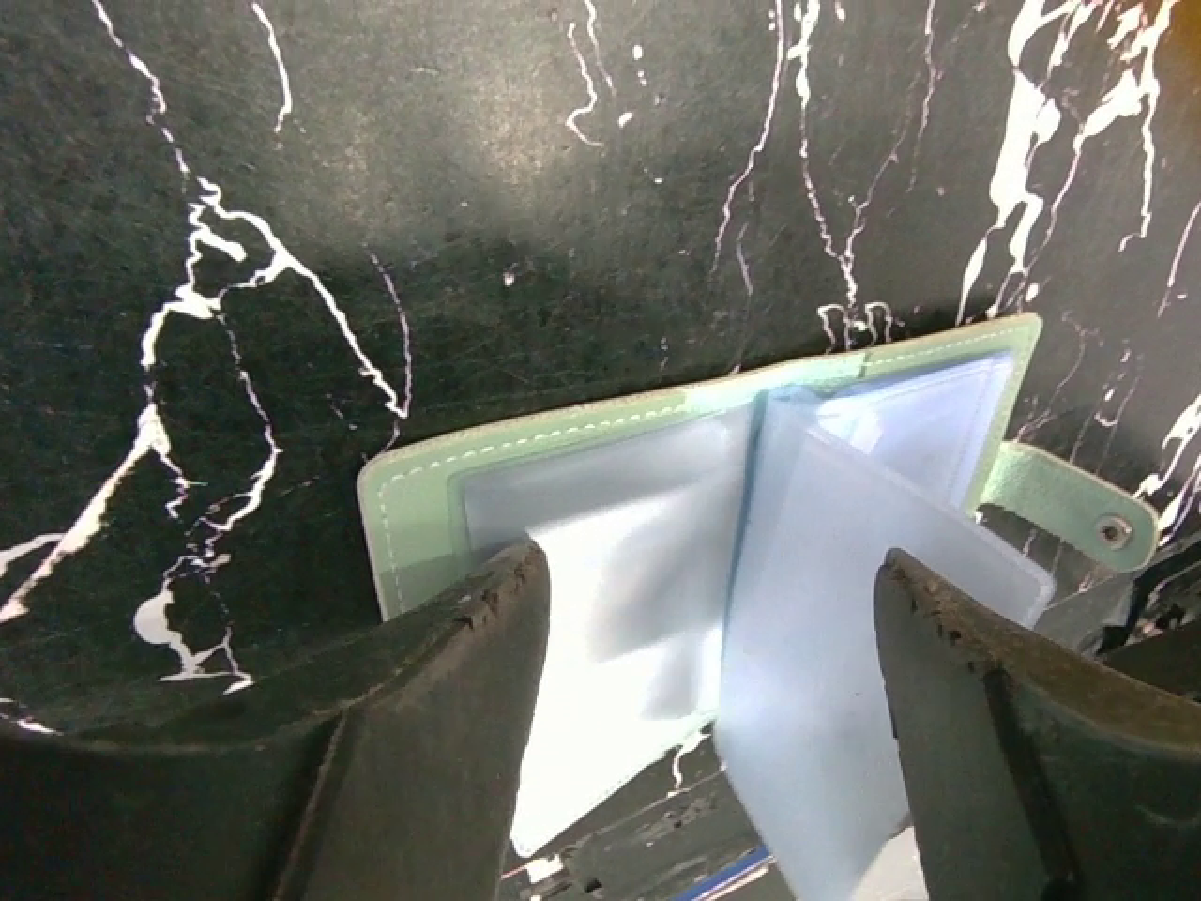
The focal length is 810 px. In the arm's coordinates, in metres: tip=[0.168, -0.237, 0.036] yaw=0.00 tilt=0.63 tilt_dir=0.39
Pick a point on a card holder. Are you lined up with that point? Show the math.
Card holder: pixel (678, 487)
Spot straight below the gripper: (655, 499)
Error right in the picture: about 0.006 m
Error up in the picture: about 0.000 m
Picture right, in the arm's axes = (cos(yaw), sin(yaw)) = (cos(0.00), sin(0.00)) = (1.000, 0.000)
Picture up, in the arm's axes = (-sin(yaw), cos(yaw)) = (0.000, 1.000)
Move = error right * picture right + error up * picture up = 0.006 * (1.000, 0.000) + 0.000 * (0.000, 1.000) = (0.006, 0.000) m
Target = tip + move = (0.168, -0.237) + (0.006, 0.000) = (0.174, -0.237) m
Length of the move = sqrt(0.006^2 + 0.000^2) = 0.006 m
Lined up (within 0.02 m)? 0.006 < 0.02, so yes
